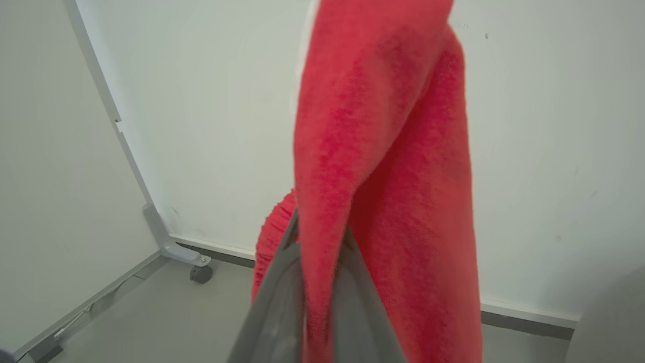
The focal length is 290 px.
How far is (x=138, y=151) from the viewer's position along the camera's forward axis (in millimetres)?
854

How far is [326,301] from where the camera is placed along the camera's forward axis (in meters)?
0.071

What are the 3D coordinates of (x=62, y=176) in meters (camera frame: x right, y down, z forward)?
(-0.647, -0.013, 0.697)

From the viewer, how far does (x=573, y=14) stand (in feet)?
1.148

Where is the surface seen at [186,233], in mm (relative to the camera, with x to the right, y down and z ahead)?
(-480, 185, 996)

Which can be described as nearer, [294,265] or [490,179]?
[294,265]

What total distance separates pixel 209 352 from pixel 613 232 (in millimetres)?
842

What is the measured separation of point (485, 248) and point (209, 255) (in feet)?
2.762

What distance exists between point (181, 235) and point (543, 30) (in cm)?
110.8

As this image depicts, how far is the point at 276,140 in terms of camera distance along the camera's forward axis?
647mm

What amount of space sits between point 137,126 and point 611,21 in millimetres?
1045

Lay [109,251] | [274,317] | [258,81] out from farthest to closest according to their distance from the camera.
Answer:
[109,251], [258,81], [274,317]

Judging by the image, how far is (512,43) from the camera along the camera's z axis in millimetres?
392

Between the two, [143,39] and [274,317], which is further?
[143,39]

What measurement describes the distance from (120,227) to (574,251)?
1.085 meters

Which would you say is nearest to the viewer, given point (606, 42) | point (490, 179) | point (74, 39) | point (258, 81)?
point (606, 42)

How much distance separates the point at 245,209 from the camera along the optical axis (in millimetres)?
797

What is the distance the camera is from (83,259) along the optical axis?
0.751 m

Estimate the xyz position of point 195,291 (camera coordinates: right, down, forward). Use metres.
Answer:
(-0.387, 0.336, 0.844)

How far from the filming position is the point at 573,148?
40.4 centimetres

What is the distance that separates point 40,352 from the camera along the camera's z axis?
658 millimetres

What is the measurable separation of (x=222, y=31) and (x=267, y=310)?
0.652 meters

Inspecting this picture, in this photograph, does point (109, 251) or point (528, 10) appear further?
point (109, 251)
